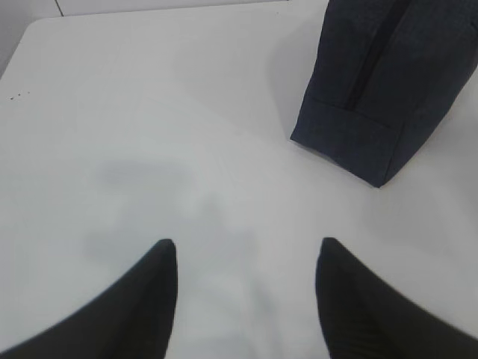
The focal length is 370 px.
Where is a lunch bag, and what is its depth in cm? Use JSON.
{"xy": [380, 90], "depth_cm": 26.6}
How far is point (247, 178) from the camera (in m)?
0.347
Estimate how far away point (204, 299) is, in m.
0.276
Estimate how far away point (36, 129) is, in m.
0.388
